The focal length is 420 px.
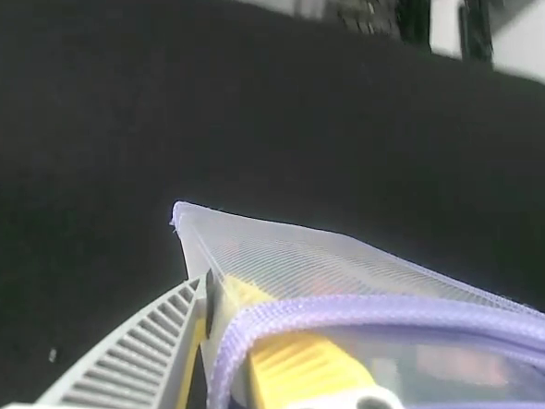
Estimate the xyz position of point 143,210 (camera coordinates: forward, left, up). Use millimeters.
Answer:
(313, 97, -4)

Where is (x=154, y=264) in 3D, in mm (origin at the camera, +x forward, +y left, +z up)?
(307, 87, -44)

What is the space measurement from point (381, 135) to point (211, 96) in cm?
14.8

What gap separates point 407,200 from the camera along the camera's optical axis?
0.357 m

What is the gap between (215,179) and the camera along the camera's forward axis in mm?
329

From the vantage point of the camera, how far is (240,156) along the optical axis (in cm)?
33.7

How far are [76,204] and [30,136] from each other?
0.205ft

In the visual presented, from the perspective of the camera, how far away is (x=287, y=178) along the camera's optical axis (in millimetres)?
341

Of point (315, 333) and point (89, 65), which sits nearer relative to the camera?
point (315, 333)

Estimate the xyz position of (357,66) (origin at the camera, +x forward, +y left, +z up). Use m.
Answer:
(0.376, -0.075, 0.123)

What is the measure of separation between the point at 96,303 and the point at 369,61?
0.302 m

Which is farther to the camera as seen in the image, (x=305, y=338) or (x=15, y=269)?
(x=15, y=269)

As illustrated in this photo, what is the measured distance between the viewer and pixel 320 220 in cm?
33.8

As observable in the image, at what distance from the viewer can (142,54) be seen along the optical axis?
339 mm

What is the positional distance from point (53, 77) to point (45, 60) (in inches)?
0.60

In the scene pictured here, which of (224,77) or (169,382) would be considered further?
(224,77)

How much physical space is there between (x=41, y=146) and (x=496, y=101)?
1.278ft

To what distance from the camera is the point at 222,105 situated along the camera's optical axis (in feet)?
1.126

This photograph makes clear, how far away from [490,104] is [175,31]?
28.8 centimetres

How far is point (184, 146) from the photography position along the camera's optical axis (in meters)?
0.330

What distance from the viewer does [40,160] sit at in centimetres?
30.6
